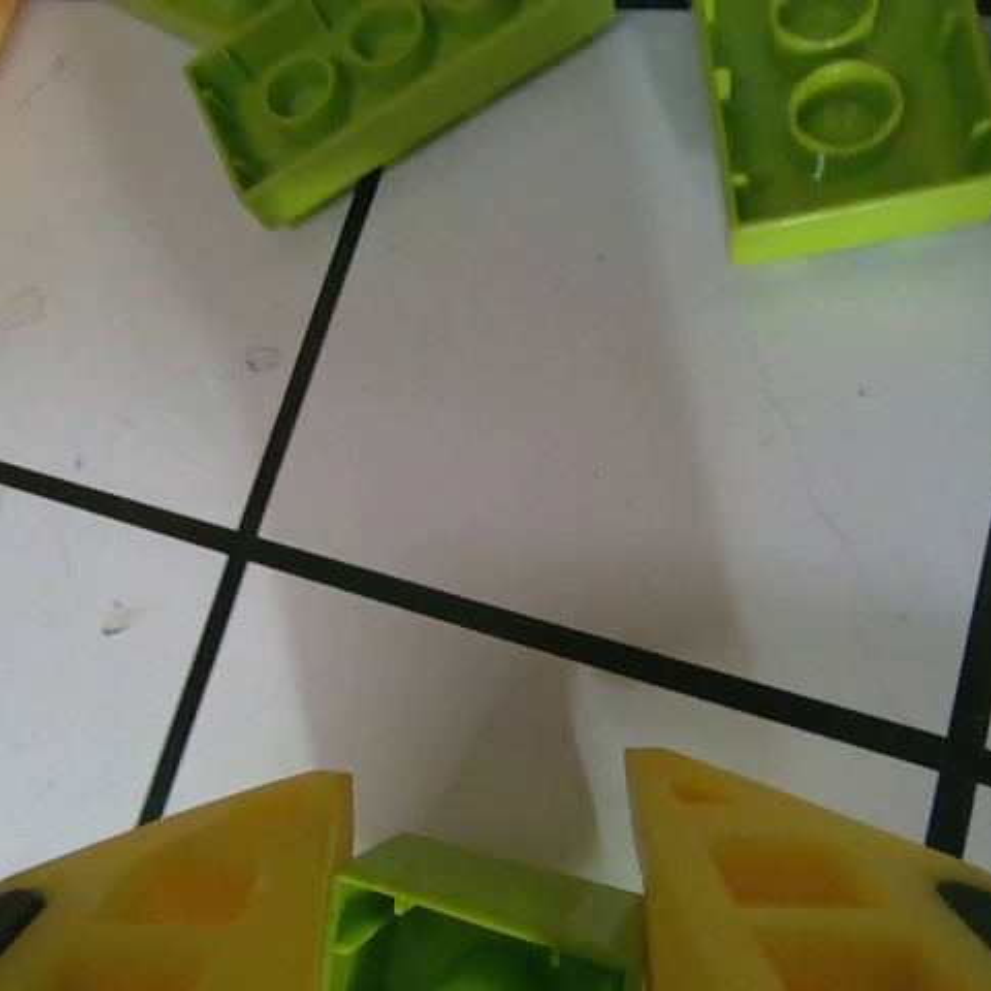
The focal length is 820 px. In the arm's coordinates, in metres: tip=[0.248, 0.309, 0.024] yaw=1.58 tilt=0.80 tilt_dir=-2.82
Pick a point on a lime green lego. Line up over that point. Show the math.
Lime green lego: pixel (554, 940)
Spot straight below the gripper: (509, 798)
Offset right in the image ≈ 0.011 m
Offset up in the image ≈ -0.011 m
Image right, in the arm's axes = (cos(yaw), sin(yaw)) = (cos(1.58), sin(1.58)) = (-0.009, 1.000)
Image up, in the arm's axes = (-sin(yaw), cos(yaw)) = (-1.000, -0.009)
Move = offset right × image right + offset up × image up = 0.011 × (-0.009, 1.000) + (-0.011) × (-1.000, -0.009) = (0.011, 0.011) m
New position = tip + move = (0.248, 0.309) + (0.011, 0.011) = (0.259, 0.320) m
Distance to move = √(0.011² + 0.011²) = 0.016 m
Lined up before the move (within 0.02 m)? 0.016 < 0.02, so yes
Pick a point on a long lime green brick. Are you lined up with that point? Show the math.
Long lime green brick: pixel (325, 87)
Spot straight below the gripper: (509, 798)
Offset right in the image ≈ -0.024 m
Offset up in the image ≈ 0.109 m
Image right, in the arm's axes = (cos(yaw), sin(yaw)) = (cos(1.58), sin(1.58)) = (-0.009, 1.000)
Image up, in the arm's axes = (-sin(yaw), cos(yaw)) = (-1.000, -0.009)
Move = offset right × image right + offset up × image up = -0.024 × (-0.009, 1.000) + 0.109 × (-1.000, -0.009) = (-0.109, -0.025) m
New position = tip + move = (0.248, 0.309) + (-0.109, -0.025) = (0.139, 0.284) m
Distance to move = √((-0.109)² + (-0.025)²) = 0.112 m
Lined up (within 0.02 m)? 0.112 ≥ 0.02, so no
